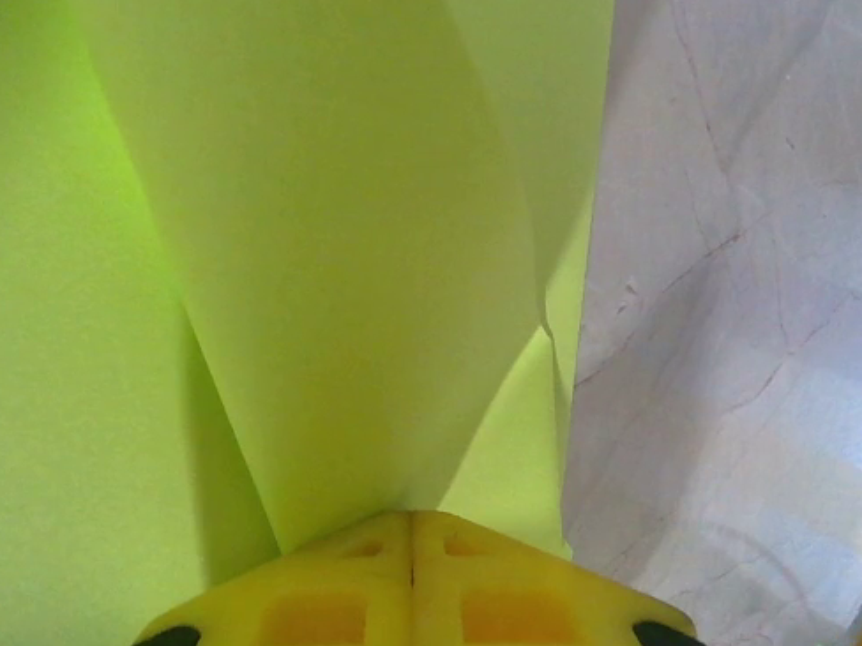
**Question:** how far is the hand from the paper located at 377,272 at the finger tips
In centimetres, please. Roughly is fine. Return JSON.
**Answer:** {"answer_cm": 4}

